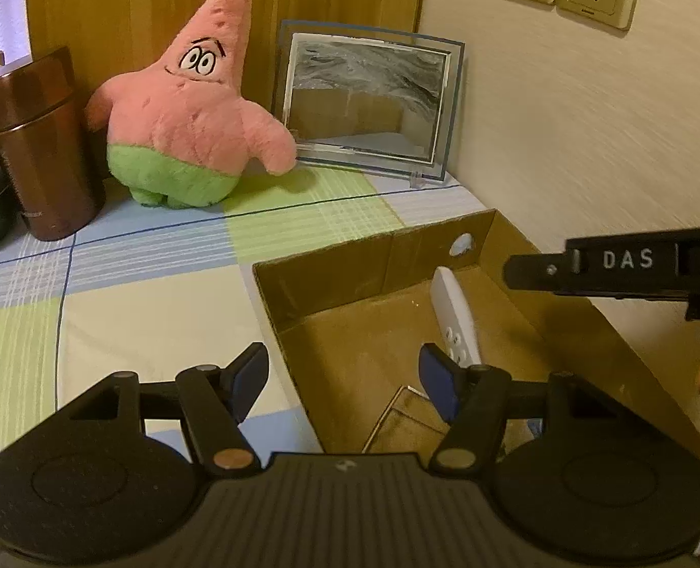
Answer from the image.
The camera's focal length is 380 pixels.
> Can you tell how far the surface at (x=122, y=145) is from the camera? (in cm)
About 30.1 centimeters
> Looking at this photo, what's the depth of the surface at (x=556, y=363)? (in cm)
About 27.4 centimeters
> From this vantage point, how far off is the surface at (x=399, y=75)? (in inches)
About 15.1 inches
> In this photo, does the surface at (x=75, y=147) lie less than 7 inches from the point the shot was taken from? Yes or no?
No
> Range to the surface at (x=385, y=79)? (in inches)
About 15.3 inches
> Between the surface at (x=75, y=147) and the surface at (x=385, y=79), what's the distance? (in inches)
About 13.7 inches
